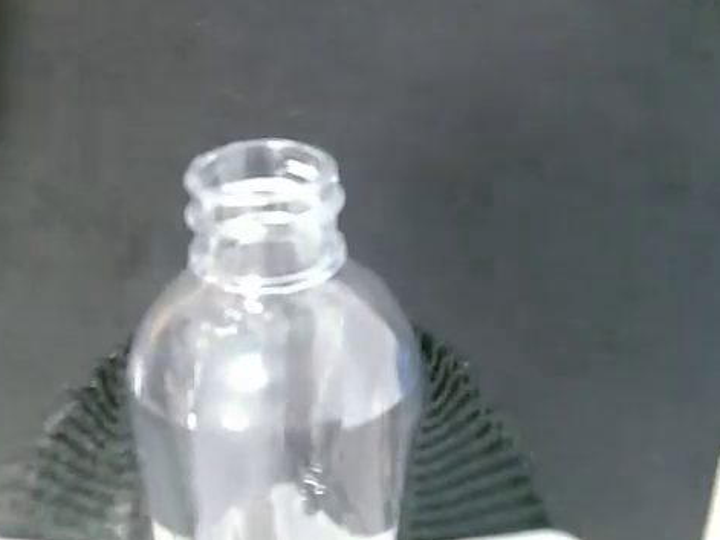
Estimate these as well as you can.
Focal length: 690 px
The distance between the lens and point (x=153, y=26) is 0.20 meters.
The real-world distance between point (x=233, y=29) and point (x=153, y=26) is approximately 0.02 meters.
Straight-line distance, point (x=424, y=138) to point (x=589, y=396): 0.11 meters.
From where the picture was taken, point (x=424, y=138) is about 0.22 meters away.
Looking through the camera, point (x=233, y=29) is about 0.21 meters away.
